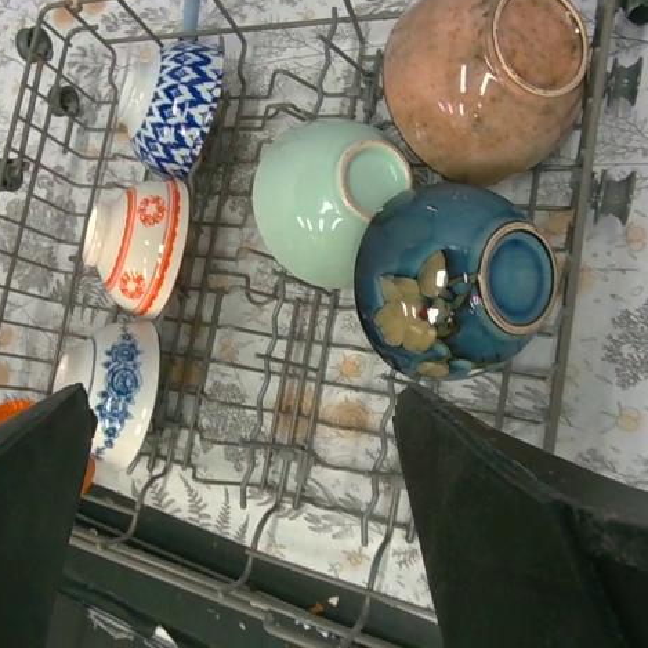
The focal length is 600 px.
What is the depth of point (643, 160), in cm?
38.7
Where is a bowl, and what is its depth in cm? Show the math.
Location: (330, 172)
Opposite edges: (281, 263), (362, 125)
Apparent span = √((362 - 281)² + (263 - 125)²) = 160 px
Real span ≈ 10.2 cm
Depth = focal length × real span / apparent span = 600 × 10.2 / 160 = 38.2 cm
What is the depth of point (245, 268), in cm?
49.8
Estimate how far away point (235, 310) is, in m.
0.496
